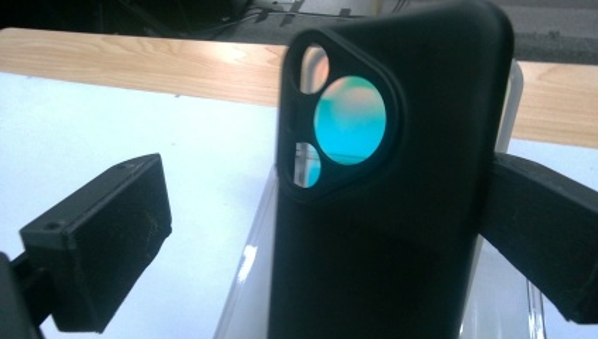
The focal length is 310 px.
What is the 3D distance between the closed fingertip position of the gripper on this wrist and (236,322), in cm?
11.0

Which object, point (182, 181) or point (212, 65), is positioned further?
point (212, 65)

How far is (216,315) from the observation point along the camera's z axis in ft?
0.579

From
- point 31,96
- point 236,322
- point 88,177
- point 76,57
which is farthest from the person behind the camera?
point 76,57

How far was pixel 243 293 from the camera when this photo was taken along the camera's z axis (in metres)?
0.181

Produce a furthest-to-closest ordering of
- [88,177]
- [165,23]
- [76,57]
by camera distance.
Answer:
[165,23], [76,57], [88,177]

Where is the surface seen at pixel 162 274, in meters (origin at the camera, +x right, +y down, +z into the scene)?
(-0.087, 0.068, 0.196)

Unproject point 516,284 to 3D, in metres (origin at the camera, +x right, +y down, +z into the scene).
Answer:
(0.113, 0.060, 0.157)

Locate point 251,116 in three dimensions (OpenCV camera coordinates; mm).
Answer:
(-38, -43, 253)

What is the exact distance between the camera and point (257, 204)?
21.0cm

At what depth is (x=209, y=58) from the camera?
0.341 meters

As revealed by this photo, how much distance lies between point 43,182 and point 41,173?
0.012 m

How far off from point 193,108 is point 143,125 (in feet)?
0.158

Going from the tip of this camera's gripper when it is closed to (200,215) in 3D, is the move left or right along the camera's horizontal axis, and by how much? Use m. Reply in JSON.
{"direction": "left", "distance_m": 0.077}

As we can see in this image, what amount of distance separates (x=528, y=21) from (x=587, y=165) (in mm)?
1238

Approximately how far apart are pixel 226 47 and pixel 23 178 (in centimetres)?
23.0

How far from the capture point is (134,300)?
190 millimetres

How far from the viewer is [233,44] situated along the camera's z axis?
348mm

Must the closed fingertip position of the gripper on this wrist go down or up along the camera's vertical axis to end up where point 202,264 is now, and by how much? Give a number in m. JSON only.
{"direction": "down", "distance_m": 0.054}

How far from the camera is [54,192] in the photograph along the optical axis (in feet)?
0.815

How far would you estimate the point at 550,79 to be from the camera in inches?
9.74

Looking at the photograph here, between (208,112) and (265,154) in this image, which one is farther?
(208,112)

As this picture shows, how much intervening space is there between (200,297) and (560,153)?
0.793 ft

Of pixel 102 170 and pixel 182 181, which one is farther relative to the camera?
pixel 102 170

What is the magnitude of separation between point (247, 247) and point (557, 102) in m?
0.258

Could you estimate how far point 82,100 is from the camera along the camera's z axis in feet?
0.997

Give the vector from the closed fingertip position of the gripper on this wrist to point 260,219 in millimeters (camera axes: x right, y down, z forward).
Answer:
(-34, 27, 91)
